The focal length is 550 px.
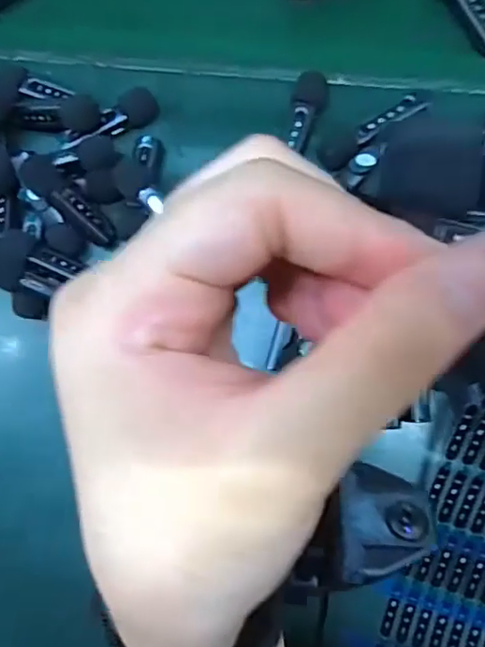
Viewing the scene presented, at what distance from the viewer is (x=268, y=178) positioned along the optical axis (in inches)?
3.68

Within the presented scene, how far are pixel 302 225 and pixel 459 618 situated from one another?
0.977 feet

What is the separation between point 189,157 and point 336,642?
302 mm

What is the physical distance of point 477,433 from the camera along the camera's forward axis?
29.1cm

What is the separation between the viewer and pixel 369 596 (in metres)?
0.309

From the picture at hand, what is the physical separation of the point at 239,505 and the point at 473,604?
0.921ft

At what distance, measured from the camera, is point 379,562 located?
0.478 ft

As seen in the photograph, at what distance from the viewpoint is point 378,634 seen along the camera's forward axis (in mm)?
307

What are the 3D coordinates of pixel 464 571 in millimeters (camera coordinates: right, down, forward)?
(121, 137, 305)

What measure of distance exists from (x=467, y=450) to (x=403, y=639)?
0.375 feet

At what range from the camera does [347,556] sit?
14.5 cm

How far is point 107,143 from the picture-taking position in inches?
13.67

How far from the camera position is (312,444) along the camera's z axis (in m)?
0.087

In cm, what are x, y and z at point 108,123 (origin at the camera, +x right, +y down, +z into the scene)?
(-8.4, -12.2, 34.6)

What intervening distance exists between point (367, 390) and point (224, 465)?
2.5 centimetres

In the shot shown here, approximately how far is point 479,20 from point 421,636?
1.174 ft

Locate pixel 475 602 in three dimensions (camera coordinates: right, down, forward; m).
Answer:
(0.126, 0.154, 0.304)

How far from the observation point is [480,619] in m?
0.304
